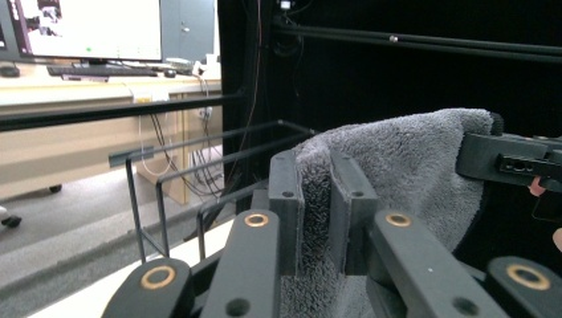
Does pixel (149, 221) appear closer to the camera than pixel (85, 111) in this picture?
no

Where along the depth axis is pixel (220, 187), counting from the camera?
approximately 6 feet

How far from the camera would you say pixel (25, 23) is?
approximately 4 feet

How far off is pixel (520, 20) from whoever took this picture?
approximately 3 feet

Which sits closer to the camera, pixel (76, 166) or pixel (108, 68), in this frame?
pixel (76, 166)

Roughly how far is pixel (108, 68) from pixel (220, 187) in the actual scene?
approximately 3 feet

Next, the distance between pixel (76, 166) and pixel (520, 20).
approximately 6 feet

